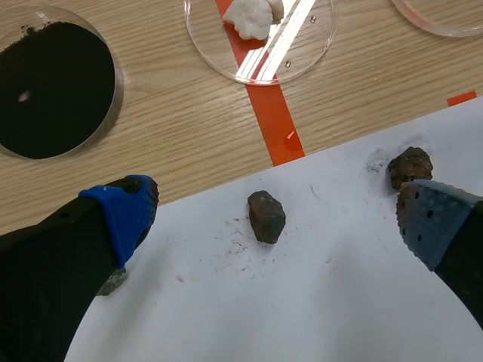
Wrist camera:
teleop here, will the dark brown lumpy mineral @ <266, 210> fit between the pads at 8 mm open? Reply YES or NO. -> NO.
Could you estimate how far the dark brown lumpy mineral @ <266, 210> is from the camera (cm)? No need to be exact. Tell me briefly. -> The camera sees the dark brown lumpy mineral @ <266, 210> at a depth of 16 cm.
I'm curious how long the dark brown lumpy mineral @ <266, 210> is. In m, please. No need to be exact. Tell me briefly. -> Measured along its longest side, the dark brown lumpy mineral @ <266, 210> is about 0.03 m.
